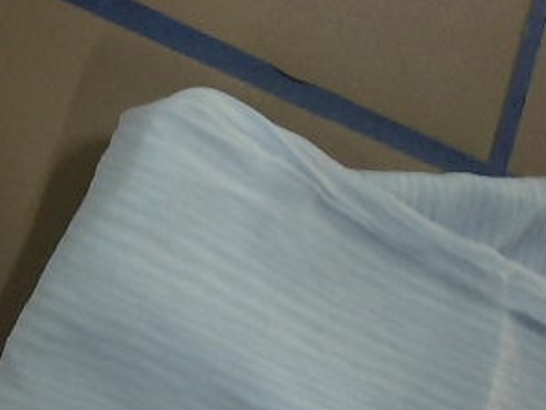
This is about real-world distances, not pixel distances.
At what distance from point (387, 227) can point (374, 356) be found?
0.046 m

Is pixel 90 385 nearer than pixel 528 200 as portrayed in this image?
Yes

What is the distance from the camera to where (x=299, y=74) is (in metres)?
0.306

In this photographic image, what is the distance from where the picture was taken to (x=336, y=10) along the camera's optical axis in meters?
0.312

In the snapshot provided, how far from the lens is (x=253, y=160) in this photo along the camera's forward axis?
275mm

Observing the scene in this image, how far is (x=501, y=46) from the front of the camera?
342 mm

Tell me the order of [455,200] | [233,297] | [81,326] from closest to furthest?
1. [81,326]
2. [233,297]
3. [455,200]

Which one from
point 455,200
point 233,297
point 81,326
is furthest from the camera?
point 455,200

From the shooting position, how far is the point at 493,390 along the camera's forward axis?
331mm

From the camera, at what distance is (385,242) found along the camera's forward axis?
30.6cm

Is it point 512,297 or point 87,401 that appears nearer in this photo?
point 87,401

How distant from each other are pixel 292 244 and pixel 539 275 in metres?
0.112

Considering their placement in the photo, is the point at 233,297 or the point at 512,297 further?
the point at 512,297

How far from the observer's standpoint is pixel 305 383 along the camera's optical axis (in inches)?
11.30

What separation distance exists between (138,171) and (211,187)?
2.5 centimetres

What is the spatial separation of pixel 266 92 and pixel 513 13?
11.3 cm

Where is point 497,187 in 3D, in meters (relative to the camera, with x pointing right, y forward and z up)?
(0.086, 0.332, 0.007)

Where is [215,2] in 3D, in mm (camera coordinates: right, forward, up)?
(-20, 293, 69)

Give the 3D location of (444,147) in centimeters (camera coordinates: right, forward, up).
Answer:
(6.6, 33.1, 2.2)

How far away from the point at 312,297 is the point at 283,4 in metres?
0.104

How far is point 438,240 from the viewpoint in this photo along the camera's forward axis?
0.314 meters

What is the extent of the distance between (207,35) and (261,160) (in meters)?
0.050

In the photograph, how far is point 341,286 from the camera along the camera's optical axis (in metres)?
0.300
